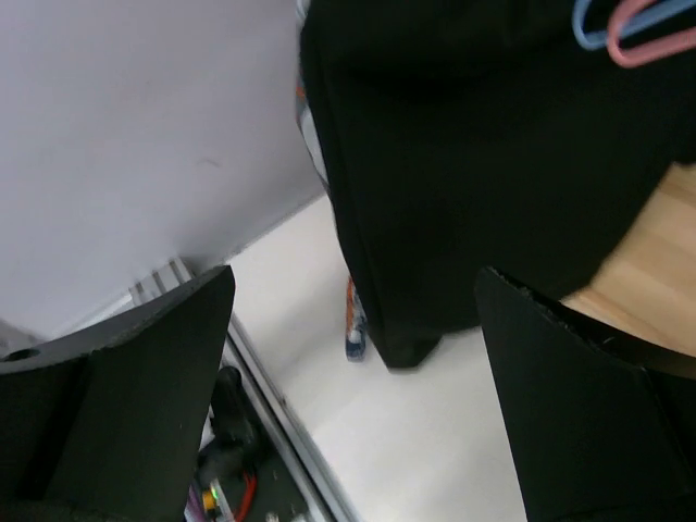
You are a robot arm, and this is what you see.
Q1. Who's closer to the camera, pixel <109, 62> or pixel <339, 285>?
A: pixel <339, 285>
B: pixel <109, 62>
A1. B: pixel <109, 62>

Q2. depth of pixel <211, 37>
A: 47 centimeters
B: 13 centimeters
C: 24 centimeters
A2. A: 47 centimeters

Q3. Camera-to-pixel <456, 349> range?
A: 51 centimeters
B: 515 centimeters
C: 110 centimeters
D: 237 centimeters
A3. A: 51 centimeters

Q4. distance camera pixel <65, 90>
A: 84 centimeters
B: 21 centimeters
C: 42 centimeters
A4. C: 42 centimeters

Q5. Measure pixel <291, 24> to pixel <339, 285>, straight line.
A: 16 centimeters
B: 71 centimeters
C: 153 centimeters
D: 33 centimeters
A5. D: 33 centimeters

